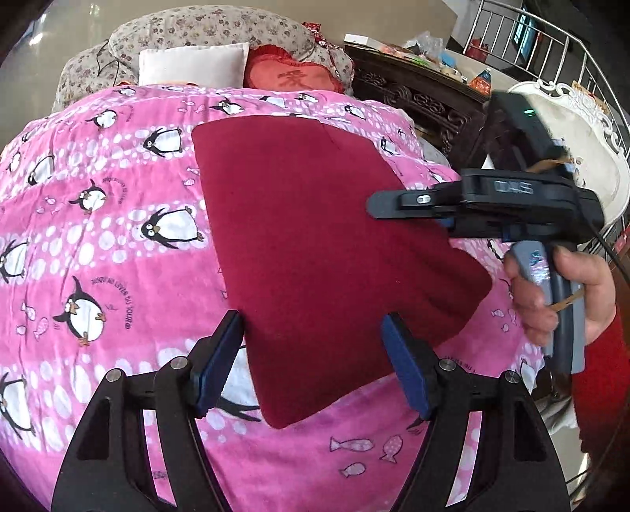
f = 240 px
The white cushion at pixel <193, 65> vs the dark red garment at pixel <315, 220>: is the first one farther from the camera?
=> yes
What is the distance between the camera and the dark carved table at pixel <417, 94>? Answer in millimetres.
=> I'd say 872 millimetres.
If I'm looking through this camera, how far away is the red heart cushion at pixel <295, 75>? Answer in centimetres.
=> The red heart cushion at pixel <295, 75> sits about 73.1 centimetres away.
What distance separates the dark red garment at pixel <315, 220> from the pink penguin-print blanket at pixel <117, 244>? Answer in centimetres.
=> 16.3 centimetres
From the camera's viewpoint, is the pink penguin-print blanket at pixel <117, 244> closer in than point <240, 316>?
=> no
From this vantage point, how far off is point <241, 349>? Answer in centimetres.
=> 13.5 centimetres from the camera.
